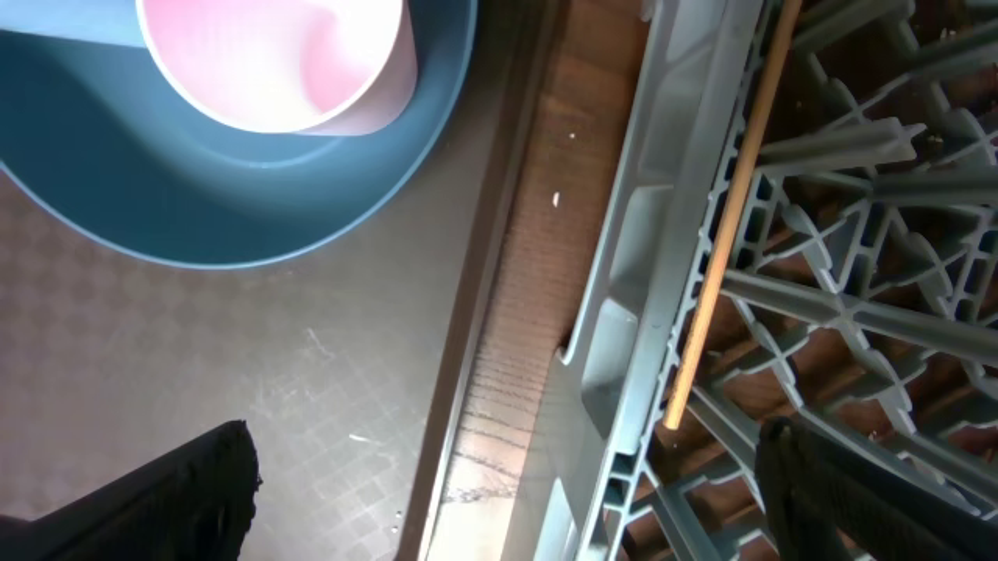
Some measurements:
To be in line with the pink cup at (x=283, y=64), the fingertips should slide 86 millimeters to the left.
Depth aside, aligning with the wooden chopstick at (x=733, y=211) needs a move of 99 millimeters to the right and 9 millimeters up.
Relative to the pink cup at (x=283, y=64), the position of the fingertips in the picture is lower.
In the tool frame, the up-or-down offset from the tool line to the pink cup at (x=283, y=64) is 65 millimeters up.
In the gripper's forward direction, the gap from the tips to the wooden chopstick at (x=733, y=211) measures 133 millimeters.
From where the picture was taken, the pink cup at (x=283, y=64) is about 202 millimeters away.
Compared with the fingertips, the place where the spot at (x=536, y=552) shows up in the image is lower.
